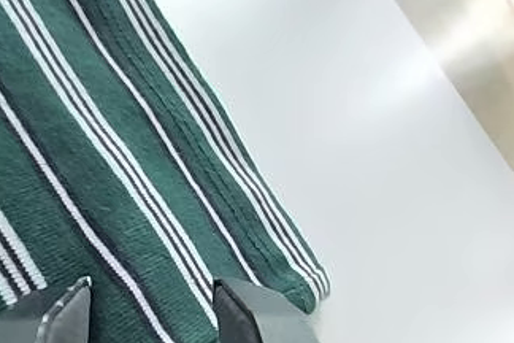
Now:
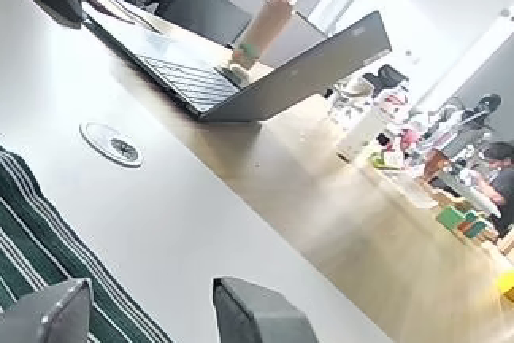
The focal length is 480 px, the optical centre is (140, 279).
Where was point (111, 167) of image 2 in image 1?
out of view
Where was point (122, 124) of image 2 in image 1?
out of view
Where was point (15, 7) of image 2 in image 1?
out of view
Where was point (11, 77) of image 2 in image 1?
out of view
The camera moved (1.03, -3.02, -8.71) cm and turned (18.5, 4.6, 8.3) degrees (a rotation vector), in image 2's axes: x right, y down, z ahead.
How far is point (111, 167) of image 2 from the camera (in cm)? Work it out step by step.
Match in image 1: out of view, so can't triangulate
Depth ≈ 39.2 cm
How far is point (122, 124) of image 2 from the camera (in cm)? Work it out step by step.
Match in image 1: out of view, so can't triangulate
Depth ≈ 47.4 cm
